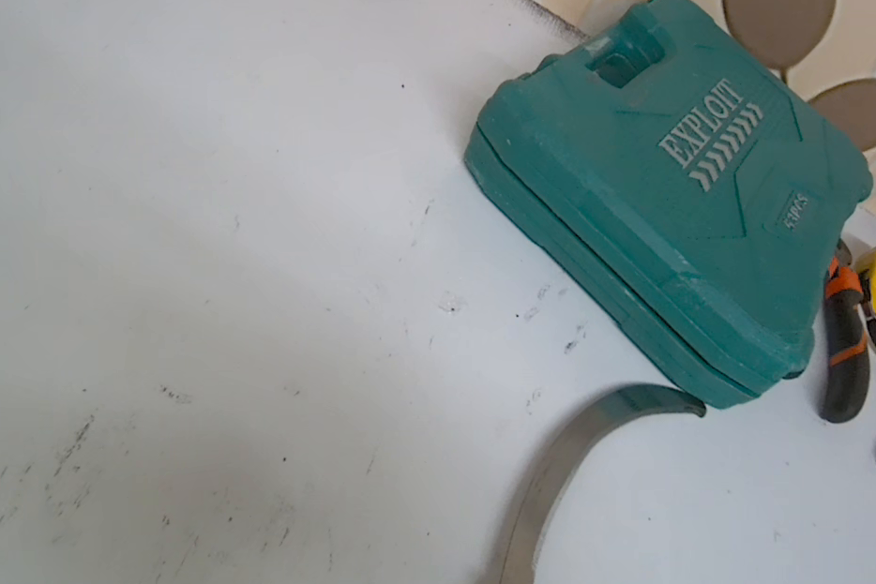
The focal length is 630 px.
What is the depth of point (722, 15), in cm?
47.8
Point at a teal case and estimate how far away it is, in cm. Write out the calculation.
Position in the image: (687, 188)
Endpoints: (558, 56), (814, 314)
Size in pixels = √((814 - 558)² + (314 - 56)²) = 363 px
Actual size ≈ 17.9 cm
Depth = focal length · actual size / size in pixels = 630 · 17.9 / 363 = 31.1 cm
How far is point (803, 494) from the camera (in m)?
0.320
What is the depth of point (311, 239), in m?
0.288
